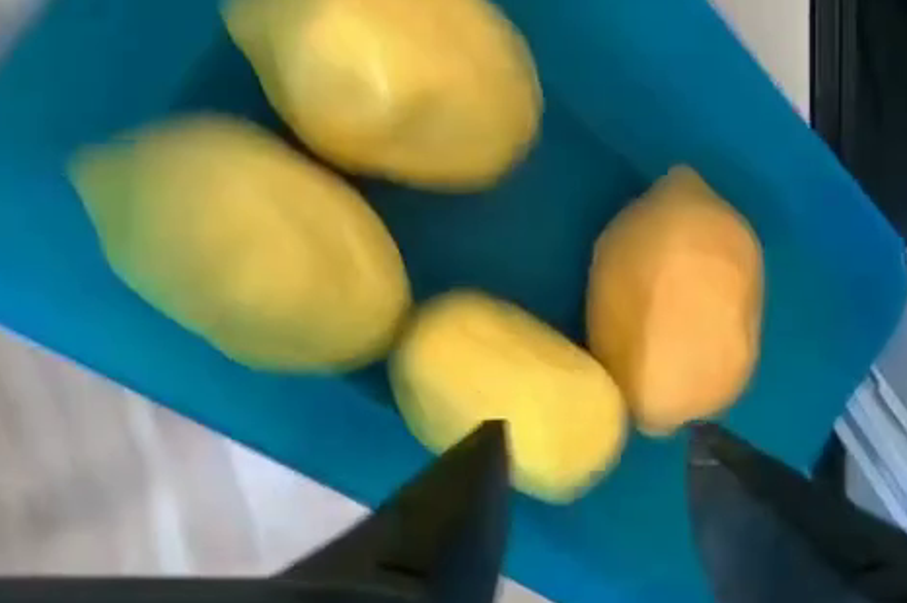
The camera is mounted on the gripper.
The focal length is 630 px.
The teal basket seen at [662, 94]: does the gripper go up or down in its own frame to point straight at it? Up.
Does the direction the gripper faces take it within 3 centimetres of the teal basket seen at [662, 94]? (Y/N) N.
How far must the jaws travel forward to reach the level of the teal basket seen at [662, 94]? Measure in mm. 92 millimetres.
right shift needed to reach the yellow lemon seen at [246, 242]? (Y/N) N.
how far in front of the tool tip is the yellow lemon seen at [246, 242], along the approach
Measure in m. 0.016 metres.
